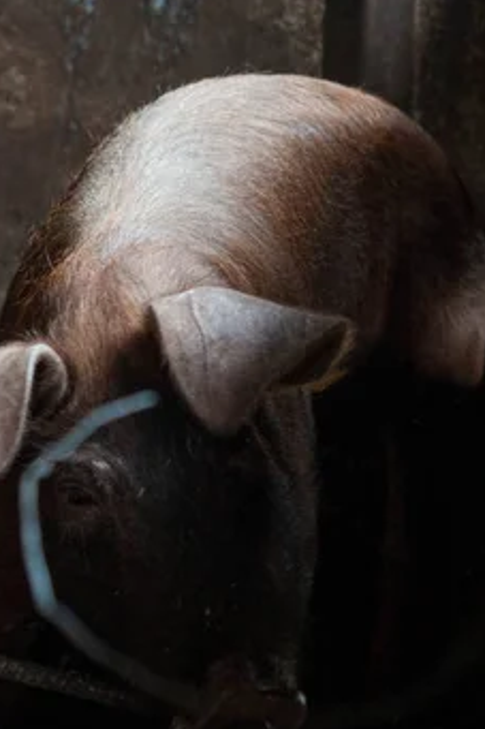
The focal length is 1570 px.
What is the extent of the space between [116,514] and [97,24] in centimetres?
209

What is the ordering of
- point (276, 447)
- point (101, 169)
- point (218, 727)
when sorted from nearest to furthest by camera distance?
1. point (218, 727)
2. point (276, 447)
3. point (101, 169)

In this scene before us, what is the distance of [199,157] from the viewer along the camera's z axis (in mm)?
3235

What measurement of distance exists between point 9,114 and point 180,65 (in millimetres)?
489

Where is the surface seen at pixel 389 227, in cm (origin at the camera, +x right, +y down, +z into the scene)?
(33, -30, 348)

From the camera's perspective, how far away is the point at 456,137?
165 inches

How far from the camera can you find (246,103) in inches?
138

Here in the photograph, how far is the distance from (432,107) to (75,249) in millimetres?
1582

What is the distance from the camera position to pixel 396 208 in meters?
3.49

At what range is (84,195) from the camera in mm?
3145

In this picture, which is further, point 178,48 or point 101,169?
point 178,48

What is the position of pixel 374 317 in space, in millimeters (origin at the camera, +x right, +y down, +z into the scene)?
(293, -104, 3468)

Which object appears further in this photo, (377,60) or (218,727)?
(377,60)

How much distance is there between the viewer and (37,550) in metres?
2.63

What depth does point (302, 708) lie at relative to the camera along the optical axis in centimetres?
228

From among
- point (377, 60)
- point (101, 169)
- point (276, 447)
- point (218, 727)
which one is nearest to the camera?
point (218, 727)

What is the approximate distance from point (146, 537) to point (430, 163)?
155 cm

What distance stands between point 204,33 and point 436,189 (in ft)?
2.97

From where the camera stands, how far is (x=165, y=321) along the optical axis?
2339mm

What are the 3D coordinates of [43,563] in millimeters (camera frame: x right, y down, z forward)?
(-331, 331, 2613)

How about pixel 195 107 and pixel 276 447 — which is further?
pixel 195 107

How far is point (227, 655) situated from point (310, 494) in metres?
0.52

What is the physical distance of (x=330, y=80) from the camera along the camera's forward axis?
13.2ft
